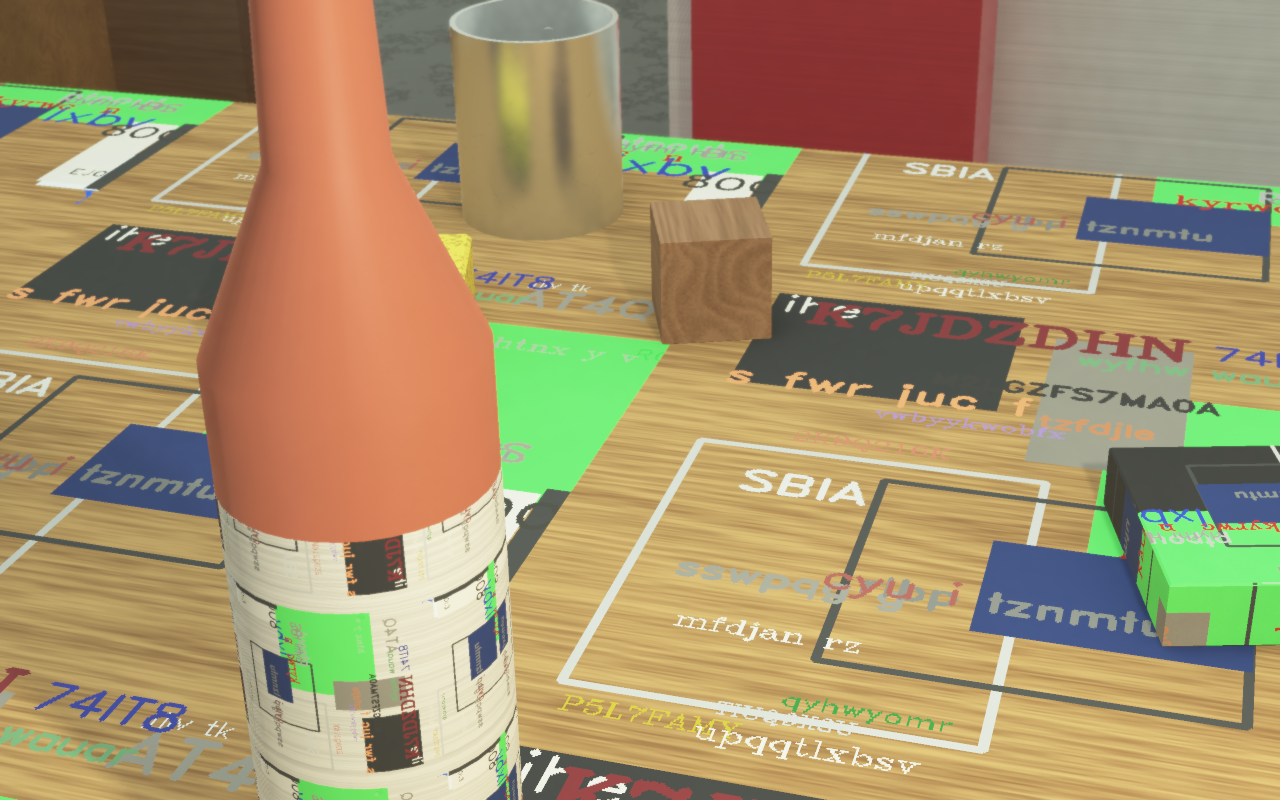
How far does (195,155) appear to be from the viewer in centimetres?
117.4

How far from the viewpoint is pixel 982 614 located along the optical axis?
2.314 feet

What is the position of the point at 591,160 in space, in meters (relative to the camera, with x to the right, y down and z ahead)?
(-0.026, -0.130, 1.029)

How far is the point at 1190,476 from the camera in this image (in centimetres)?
73.9

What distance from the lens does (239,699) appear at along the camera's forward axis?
668mm

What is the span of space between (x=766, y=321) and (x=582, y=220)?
0.166 metres

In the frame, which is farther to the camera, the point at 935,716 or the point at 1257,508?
the point at 1257,508

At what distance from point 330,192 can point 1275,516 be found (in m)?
0.416

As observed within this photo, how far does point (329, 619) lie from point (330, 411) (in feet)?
0.196

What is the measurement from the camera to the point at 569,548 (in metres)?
0.753

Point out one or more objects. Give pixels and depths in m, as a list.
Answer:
- block (711, 270): 0.902 m

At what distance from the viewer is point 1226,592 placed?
2.206 feet

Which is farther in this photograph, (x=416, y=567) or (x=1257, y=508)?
(x=1257, y=508)

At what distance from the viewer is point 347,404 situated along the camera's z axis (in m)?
0.456

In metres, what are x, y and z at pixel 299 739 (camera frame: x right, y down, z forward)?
(-0.091, 0.090, 0.505)

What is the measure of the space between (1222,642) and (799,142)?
4.772 feet

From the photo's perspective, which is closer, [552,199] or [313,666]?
[313,666]

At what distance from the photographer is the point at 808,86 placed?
2.057 m
